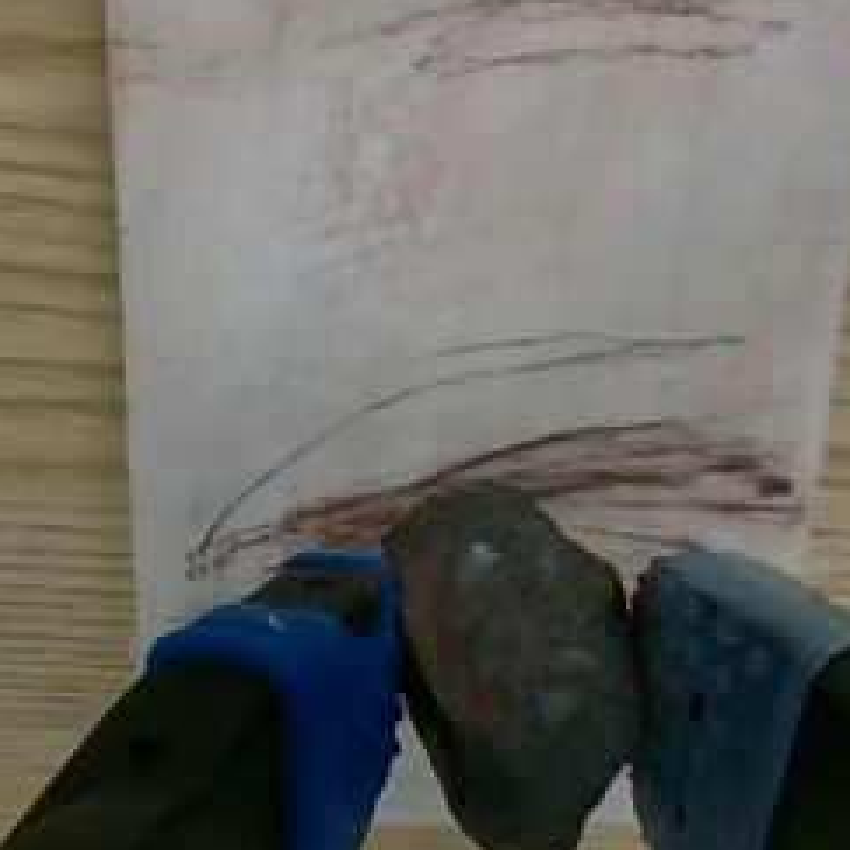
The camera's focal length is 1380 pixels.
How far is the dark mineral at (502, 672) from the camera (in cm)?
12.3
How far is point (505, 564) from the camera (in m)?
0.118
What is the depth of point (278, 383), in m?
0.113
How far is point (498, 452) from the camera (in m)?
0.115
